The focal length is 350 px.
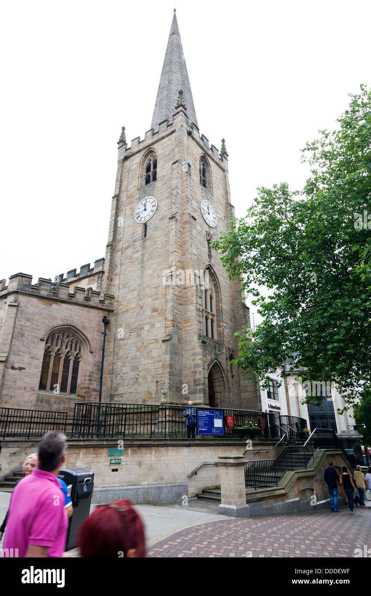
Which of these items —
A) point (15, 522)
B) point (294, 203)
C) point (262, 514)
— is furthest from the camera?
point (294, 203)

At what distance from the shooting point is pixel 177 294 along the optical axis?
1977 centimetres

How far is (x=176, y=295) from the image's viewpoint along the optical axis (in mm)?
19656

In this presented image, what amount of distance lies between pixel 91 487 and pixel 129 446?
17.7ft

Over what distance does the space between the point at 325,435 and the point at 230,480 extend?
9389mm

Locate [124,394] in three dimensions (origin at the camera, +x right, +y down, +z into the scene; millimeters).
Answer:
(-3477, 5477, 19750)

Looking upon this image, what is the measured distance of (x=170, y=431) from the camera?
49.7 ft

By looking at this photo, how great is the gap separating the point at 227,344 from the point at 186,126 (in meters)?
15.7

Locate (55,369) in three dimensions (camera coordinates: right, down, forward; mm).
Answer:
(-6960, 3831, 18625)

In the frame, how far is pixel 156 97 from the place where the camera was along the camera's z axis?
32719 mm

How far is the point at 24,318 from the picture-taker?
57.9 ft

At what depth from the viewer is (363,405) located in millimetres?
41469

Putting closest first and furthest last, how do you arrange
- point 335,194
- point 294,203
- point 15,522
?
1. point 15,522
2. point 335,194
3. point 294,203

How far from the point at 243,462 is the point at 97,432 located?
5.32m

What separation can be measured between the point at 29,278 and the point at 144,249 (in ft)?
24.4

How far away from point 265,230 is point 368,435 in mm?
35302

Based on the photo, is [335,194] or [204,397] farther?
[204,397]

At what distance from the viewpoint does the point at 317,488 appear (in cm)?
1369

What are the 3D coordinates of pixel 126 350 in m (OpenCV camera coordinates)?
(-3.53, 3.10, 20.64)

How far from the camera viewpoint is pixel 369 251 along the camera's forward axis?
11.5 meters

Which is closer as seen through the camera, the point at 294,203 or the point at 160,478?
the point at 160,478

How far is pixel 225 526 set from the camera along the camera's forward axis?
808cm

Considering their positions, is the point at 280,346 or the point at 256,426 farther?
the point at 256,426
